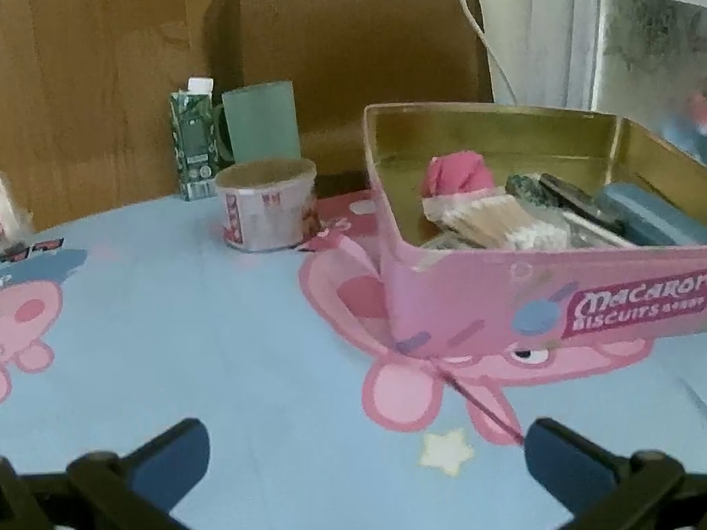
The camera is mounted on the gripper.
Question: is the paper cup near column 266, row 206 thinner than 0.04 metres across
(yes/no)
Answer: No.

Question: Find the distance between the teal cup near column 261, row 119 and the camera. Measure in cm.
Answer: 49.6 centimetres.

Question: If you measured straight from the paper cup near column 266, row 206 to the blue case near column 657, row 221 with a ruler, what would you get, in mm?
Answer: 304 millimetres.

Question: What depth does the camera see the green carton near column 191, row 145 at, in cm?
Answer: 48.2 centimetres.

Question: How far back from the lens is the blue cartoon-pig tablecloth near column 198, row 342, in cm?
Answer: 29.3 centimetres.

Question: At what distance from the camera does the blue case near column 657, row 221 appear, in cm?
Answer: 35.2 centimetres.

